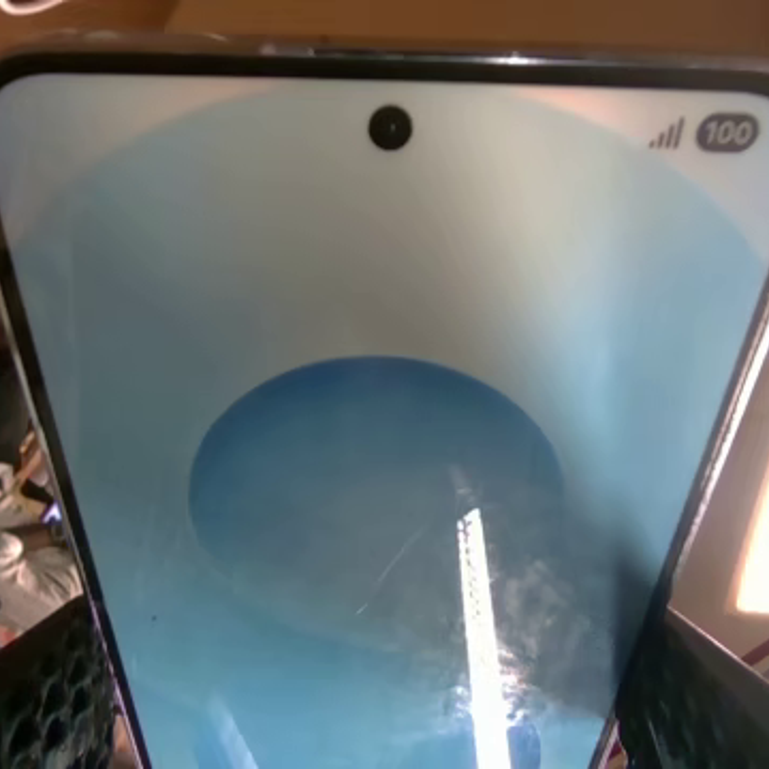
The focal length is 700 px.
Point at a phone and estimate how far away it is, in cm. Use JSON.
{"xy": [396, 276], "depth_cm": 6.0}
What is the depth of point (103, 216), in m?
0.058
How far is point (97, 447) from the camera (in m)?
0.070
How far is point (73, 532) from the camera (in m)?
0.077
